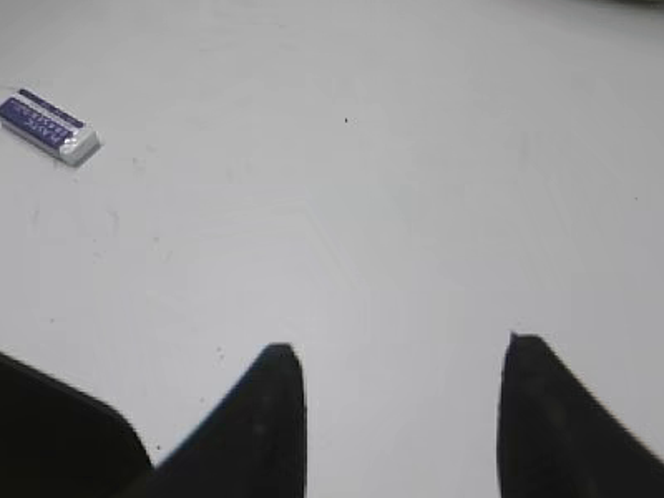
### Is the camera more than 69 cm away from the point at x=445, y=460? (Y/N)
N.

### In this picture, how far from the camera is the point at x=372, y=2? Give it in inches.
19.1 in.

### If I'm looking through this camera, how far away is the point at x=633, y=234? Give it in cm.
39.5 cm.

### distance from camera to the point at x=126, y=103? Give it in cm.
44.7 cm.

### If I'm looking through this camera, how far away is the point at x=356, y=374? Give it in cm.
36.1 cm.

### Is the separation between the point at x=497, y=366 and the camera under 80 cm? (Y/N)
Y.

